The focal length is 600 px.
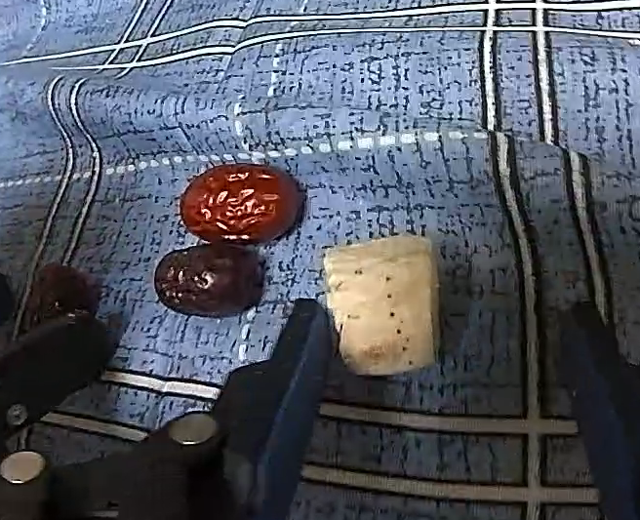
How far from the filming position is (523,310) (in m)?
0.129

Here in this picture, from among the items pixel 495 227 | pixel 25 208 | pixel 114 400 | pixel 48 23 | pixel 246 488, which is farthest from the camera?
pixel 48 23

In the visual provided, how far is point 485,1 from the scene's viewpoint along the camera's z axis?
178 millimetres

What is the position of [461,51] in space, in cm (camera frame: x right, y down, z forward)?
(4.1, -6.1, 16.4)

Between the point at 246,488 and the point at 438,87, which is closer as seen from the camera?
the point at 246,488

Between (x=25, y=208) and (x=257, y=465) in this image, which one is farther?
(x=25, y=208)

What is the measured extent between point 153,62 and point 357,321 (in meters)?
0.152

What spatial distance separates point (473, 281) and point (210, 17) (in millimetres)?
155

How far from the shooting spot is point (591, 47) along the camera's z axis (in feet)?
0.491

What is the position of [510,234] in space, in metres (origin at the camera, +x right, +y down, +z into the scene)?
(0.043, -0.005, 0.132)

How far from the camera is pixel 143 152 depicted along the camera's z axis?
0.188 m

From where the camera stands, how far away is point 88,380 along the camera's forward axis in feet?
0.501

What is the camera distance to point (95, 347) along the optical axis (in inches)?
6.04

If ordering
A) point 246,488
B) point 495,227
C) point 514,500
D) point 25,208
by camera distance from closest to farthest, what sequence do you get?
1. point 246,488
2. point 514,500
3. point 495,227
4. point 25,208

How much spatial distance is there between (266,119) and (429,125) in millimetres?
44

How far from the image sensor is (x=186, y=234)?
0.174m

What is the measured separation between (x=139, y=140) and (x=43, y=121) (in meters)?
0.058

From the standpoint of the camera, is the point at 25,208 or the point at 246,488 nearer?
the point at 246,488

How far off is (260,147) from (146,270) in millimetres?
50

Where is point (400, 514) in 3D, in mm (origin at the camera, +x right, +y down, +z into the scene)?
(15, 54, 118)

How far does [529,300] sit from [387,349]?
3.7 centimetres

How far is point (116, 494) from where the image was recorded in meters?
0.075

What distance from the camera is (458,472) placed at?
11.8cm
